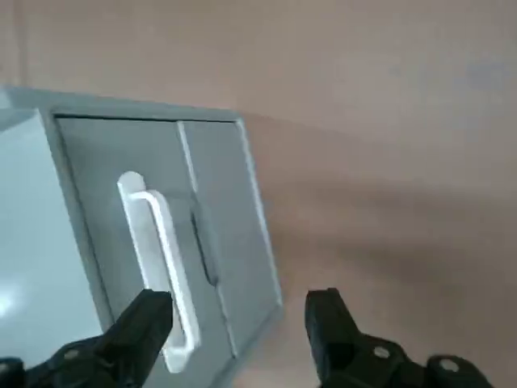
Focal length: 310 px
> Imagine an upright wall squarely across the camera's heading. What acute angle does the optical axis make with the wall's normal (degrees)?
63
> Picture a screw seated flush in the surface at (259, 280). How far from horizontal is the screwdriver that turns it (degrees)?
2
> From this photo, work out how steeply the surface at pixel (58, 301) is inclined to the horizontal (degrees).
4
